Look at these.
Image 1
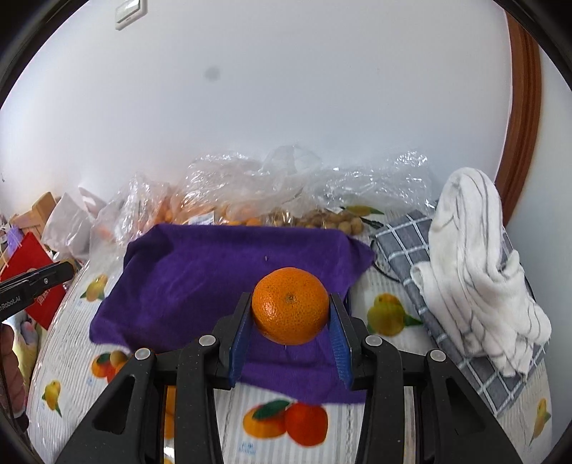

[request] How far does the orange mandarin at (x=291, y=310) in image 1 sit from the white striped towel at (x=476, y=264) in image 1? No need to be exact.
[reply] Roughly 221 mm
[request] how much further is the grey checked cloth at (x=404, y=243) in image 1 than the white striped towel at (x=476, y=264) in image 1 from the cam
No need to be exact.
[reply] Roughly 103 mm
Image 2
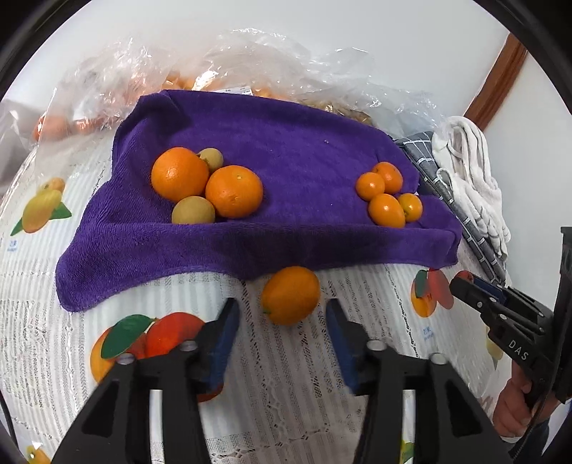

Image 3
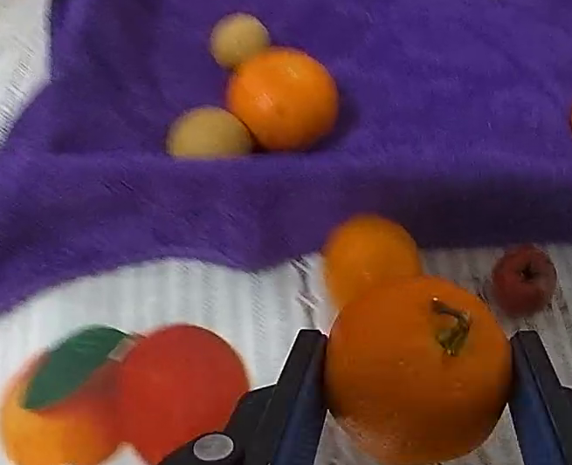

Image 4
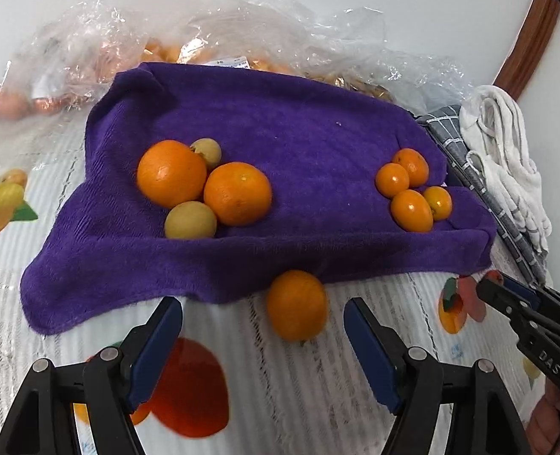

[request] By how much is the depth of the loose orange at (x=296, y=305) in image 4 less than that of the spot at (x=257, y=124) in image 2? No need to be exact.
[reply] 124 mm
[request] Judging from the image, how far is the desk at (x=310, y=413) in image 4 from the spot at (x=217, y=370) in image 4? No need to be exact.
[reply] Roughly 54 mm
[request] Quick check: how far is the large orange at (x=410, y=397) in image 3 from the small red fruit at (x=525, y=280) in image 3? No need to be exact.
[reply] Roughly 89 mm
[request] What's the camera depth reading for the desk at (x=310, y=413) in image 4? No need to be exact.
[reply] Roughly 111 mm
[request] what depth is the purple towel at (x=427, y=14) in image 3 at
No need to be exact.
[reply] Roughly 267 mm
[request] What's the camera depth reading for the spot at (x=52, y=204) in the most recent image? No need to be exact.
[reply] Roughly 130 mm
